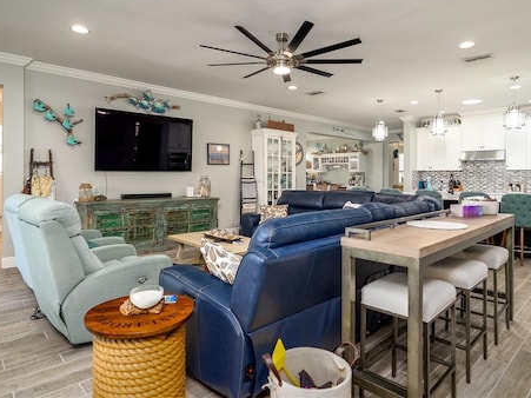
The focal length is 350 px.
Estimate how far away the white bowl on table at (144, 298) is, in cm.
165.1
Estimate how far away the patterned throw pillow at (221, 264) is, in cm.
196.1
